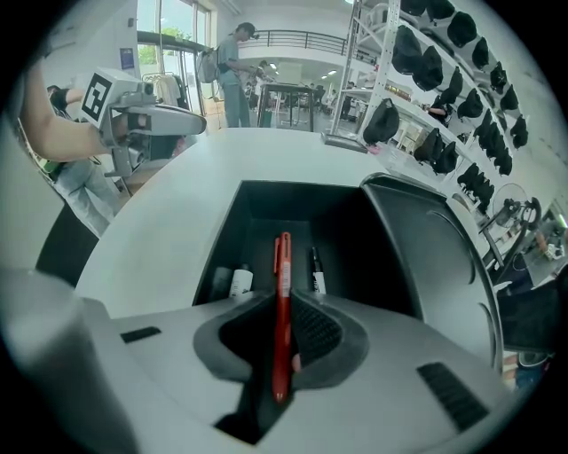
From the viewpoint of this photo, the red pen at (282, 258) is 13 cm away.
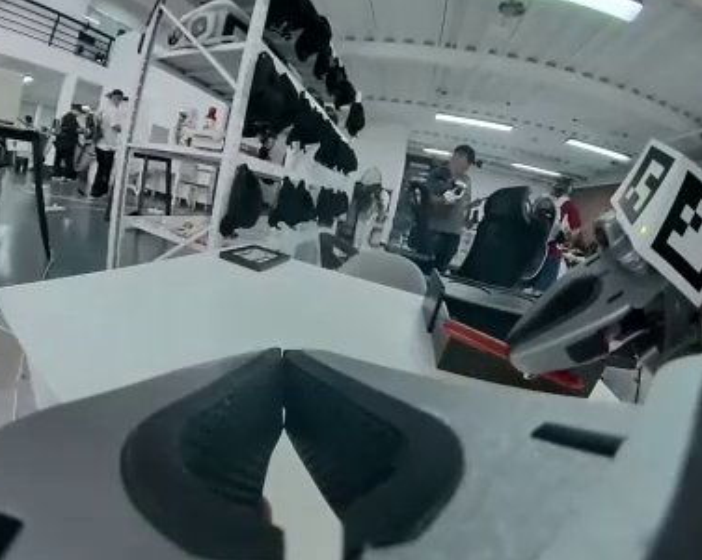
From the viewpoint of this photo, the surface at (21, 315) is 18 cm away.
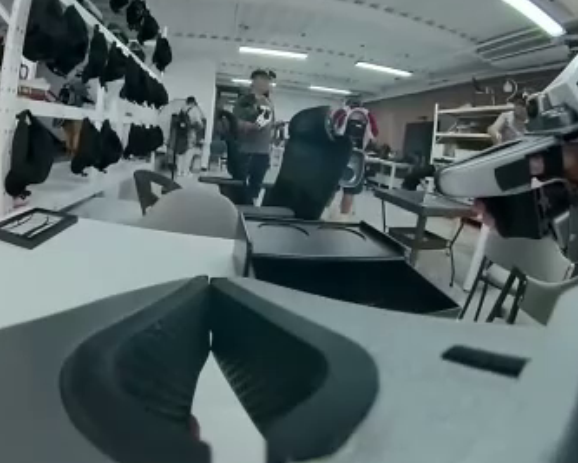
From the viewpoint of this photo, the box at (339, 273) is 39 cm away.
